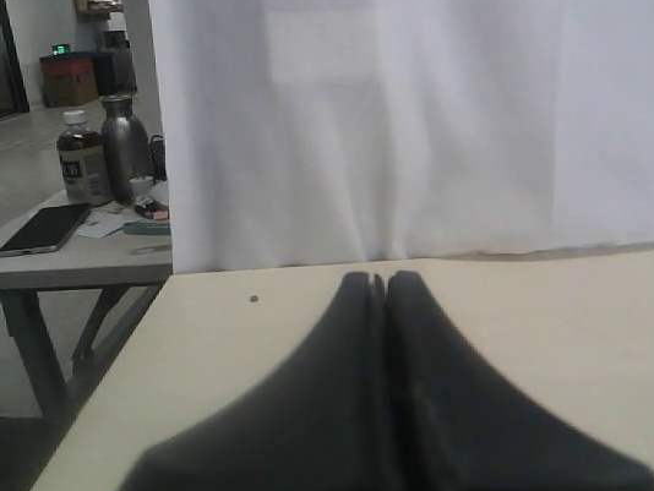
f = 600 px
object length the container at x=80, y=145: 16.1 centimeters
